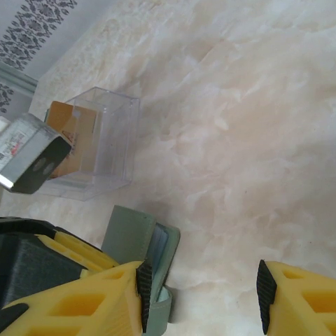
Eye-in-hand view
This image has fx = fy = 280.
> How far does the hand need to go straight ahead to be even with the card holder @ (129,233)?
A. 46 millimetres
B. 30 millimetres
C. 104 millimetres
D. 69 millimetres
C. 104 millimetres
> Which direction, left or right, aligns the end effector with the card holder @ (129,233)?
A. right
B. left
B. left
